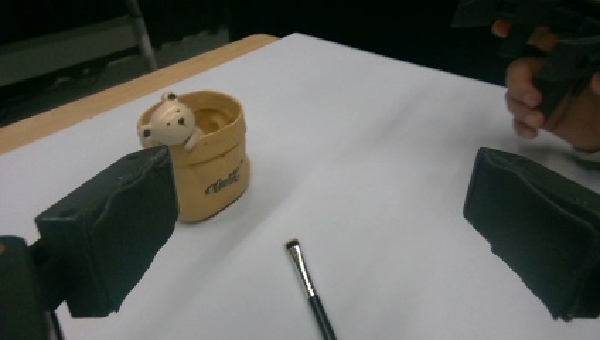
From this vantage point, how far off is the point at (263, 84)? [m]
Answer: 0.440
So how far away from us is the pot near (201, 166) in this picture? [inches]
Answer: 8.5
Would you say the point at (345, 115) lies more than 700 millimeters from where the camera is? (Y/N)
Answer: N
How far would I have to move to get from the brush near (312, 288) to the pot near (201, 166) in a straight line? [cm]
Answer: 11.4
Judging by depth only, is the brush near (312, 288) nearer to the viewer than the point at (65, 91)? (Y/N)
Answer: Y
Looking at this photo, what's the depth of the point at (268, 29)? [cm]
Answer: 139.5
